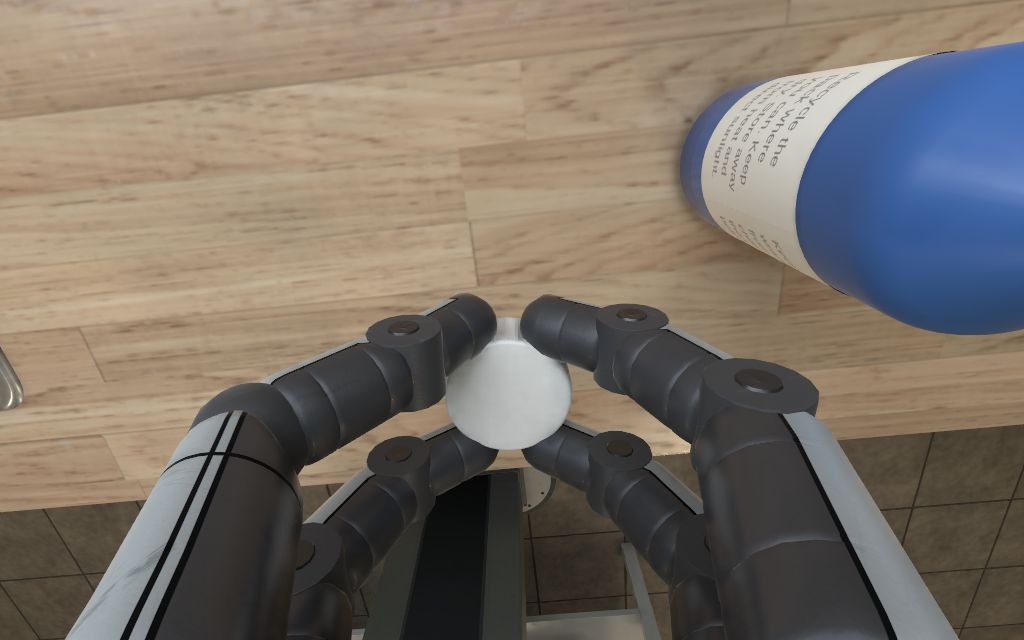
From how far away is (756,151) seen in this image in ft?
0.622

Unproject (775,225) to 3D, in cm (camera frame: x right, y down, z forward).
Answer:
(9.8, -3.5, 17.9)

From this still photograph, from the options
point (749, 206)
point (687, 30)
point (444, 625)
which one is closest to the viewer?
point (749, 206)

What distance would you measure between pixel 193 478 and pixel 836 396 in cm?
39.0

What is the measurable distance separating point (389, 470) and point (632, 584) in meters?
1.613

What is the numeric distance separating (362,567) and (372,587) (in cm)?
188.6

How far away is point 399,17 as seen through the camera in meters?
0.250

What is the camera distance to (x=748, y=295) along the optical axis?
0.310 meters

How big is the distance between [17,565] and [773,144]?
249.2 centimetres

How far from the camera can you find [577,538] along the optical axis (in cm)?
160.9

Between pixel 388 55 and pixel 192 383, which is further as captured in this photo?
pixel 192 383

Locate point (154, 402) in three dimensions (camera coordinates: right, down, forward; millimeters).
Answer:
(-253, 58, 340)

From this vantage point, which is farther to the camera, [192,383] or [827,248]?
[192,383]

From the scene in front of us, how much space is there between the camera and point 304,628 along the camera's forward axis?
0.080 m

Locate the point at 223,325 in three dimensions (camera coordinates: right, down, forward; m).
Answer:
(-0.191, 0.004, 0.317)

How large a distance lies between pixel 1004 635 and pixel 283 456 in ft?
9.245

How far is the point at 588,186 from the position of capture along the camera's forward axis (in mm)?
283

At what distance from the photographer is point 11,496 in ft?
1.220

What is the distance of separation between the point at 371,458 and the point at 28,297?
337mm

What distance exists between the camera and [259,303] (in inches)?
12.25

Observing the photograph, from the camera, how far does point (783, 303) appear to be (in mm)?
312

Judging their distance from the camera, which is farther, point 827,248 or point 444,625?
point 444,625

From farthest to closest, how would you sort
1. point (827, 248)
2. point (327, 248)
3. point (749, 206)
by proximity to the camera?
1. point (327, 248)
2. point (749, 206)
3. point (827, 248)
